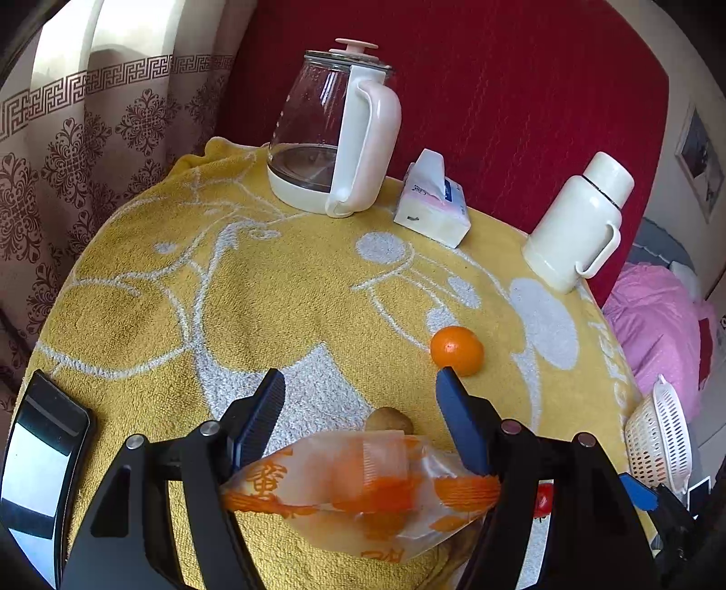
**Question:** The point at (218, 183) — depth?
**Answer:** Around 0.286 metres.

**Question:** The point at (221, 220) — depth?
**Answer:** Around 0.242 metres.

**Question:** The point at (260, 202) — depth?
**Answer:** Around 0.295 metres.

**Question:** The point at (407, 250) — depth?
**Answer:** Around 0.308 metres.

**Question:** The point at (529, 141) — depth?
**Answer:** Around 0.686 metres.

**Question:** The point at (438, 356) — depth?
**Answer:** Around 0.201 metres.

